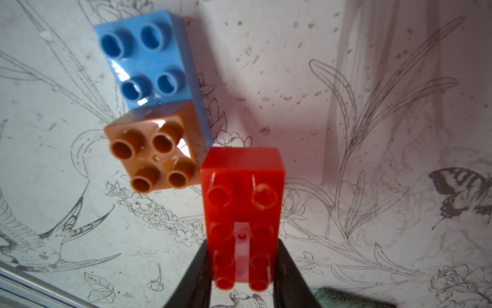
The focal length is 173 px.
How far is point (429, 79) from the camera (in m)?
0.095
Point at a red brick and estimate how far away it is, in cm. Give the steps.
Location: (241, 186)
Edges: (205, 218), (280, 219)
Size in pixels = sqrt((280 - 205)**2 + (219 - 218)**2) = 75 px
Physical size ~ 3.0 cm
Depth = focal length * physical size / size in pixels = 173 * 3.0 / 75 = 6.9 cm
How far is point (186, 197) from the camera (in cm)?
13.5
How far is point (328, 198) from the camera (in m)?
0.136
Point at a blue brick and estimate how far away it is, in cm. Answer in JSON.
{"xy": [143, 58], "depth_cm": 7.2}
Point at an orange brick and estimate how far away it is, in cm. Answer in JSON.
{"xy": [154, 154], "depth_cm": 7.0}
